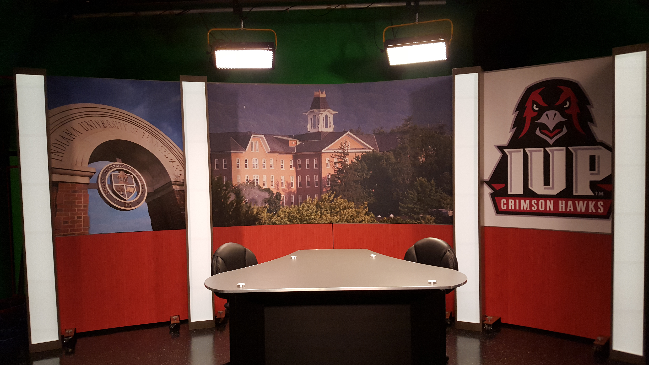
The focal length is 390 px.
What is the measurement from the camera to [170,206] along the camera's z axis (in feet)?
14.8

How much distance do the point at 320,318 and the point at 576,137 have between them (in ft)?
10.4

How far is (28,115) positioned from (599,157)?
5.59 meters

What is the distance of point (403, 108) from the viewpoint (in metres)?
4.88

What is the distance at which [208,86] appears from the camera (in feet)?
15.8

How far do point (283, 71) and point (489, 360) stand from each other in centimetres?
439

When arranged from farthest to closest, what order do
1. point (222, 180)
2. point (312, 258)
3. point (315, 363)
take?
point (222, 180) > point (312, 258) > point (315, 363)

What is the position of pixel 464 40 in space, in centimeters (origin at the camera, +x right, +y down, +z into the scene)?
(190, -192, 525)

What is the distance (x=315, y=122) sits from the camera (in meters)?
5.13

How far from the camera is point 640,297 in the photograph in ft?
11.2

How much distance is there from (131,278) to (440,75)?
4670 mm

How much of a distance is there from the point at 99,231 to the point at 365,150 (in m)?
3.27

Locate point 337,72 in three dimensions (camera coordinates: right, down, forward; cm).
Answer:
(19, -160, 561)

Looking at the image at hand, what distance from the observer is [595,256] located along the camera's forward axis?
12.5 ft

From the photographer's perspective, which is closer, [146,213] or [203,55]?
[146,213]

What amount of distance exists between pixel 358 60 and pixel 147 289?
407 cm

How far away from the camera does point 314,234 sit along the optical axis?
4.96m

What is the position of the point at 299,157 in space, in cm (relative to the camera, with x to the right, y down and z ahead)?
(-34, -33, 518)

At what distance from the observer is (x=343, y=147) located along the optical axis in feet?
16.9

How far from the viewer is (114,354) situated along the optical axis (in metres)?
3.76

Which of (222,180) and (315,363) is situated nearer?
(315,363)

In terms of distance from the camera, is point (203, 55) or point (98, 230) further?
point (203, 55)

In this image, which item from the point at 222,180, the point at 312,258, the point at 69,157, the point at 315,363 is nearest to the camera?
the point at 315,363
